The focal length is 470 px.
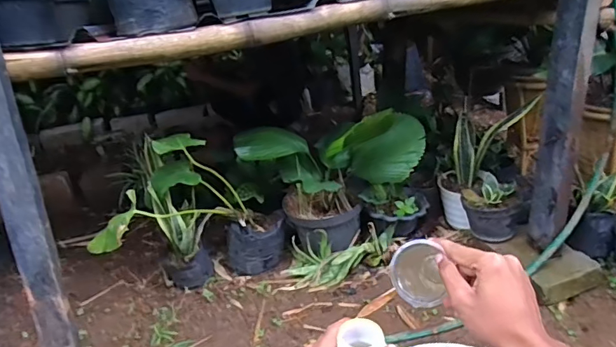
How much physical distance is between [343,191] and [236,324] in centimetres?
56.3

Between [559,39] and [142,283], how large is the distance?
57.81 inches

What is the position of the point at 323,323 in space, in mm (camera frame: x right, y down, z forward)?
(42, 415, 1315)

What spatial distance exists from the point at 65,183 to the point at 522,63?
2144 millimetres

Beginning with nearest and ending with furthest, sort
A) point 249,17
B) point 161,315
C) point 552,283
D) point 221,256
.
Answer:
point 249,17 → point 552,283 → point 161,315 → point 221,256

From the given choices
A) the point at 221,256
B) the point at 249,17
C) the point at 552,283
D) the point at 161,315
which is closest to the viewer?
the point at 249,17

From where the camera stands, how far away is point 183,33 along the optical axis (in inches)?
39.79

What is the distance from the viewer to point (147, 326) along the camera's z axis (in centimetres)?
141.1

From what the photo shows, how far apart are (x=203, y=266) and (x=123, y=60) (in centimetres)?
80.5

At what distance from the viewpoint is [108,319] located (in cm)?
146.7

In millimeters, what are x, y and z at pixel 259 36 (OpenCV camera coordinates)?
(-112, -313, 1045)

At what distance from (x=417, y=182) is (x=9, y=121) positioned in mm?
1506

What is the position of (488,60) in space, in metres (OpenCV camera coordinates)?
(0.829, -0.523, 2.116)

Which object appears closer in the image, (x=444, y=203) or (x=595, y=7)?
(x=595, y=7)

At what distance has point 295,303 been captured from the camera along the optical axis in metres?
1.449

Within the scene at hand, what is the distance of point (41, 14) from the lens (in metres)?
1.007

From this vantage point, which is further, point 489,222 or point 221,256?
point 221,256

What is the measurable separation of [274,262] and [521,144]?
3.826ft

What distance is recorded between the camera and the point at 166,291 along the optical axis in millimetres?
1537

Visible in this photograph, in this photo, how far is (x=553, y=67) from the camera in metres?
1.238

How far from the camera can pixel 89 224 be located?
2.077m

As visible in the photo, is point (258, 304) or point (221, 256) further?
point (221, 256)

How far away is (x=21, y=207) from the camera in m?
1.015
